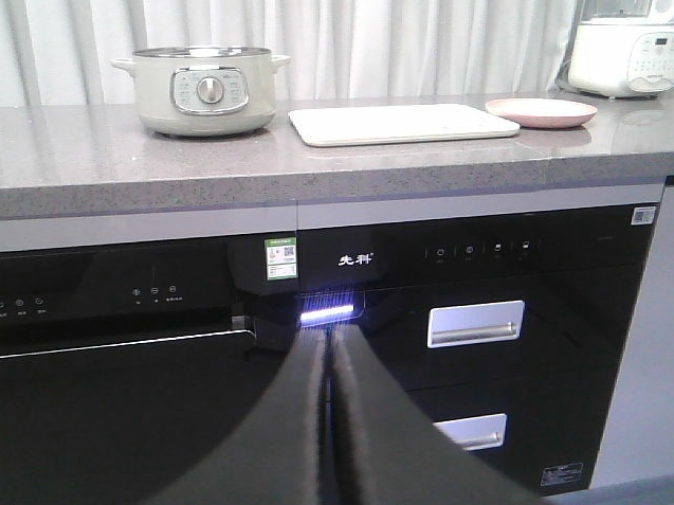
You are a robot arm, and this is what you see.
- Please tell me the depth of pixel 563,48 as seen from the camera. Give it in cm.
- Roughly 134.4 centimeters from the viewpoint.
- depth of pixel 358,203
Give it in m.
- About 0.746 meters from the camera.
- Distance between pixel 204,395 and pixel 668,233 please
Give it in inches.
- 31.0 inches
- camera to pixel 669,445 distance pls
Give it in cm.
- 110.9 centimeters, roughly.
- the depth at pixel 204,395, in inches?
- Its depth is about 31.7 inches.
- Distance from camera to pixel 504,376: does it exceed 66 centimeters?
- Yep.
